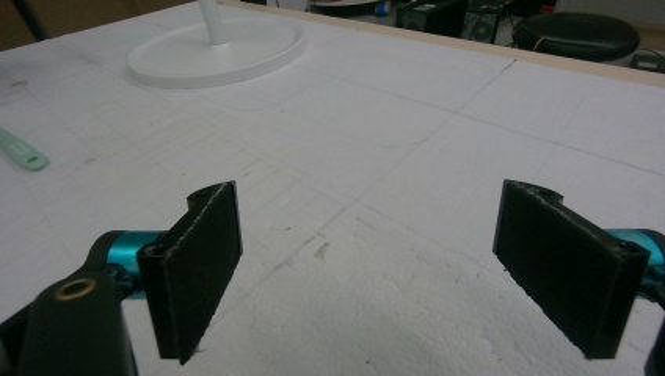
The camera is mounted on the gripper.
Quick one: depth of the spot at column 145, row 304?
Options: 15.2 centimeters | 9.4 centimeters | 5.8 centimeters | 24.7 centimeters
15.2 centimeters
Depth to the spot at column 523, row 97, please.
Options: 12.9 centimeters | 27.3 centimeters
27.3 centimeters
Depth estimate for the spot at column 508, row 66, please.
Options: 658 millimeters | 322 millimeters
322 millimeters
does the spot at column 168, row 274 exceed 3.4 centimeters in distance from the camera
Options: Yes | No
Yes
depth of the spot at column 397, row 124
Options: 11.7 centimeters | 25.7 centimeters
25.7 centimeters
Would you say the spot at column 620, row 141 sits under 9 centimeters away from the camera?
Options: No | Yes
No
